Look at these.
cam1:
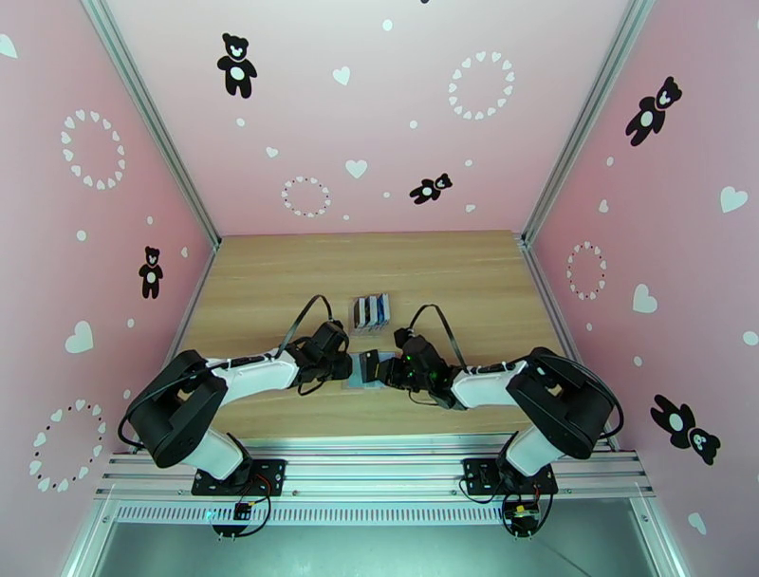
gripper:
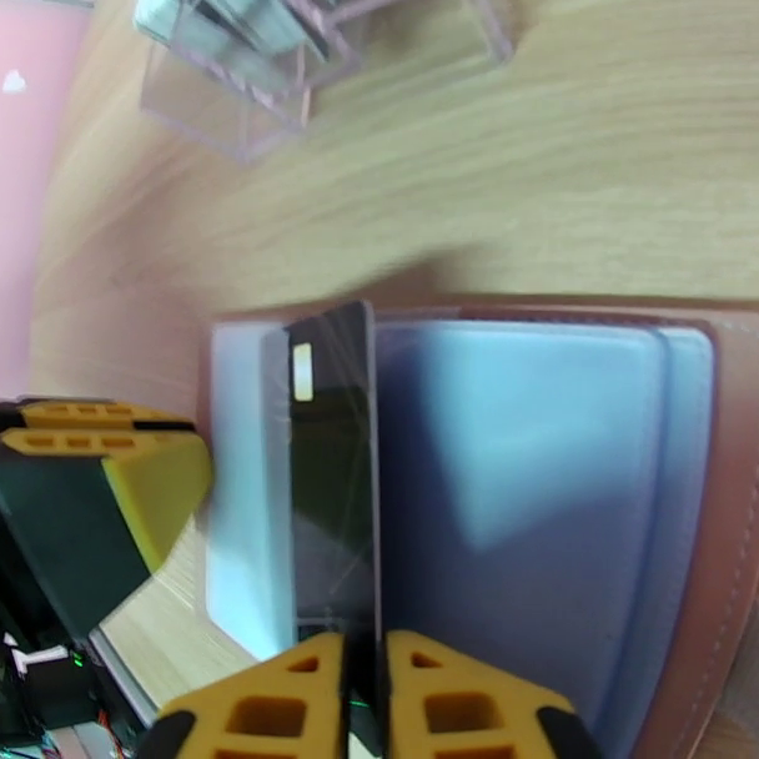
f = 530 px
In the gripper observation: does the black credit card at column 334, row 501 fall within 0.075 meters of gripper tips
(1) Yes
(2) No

(1) Yes

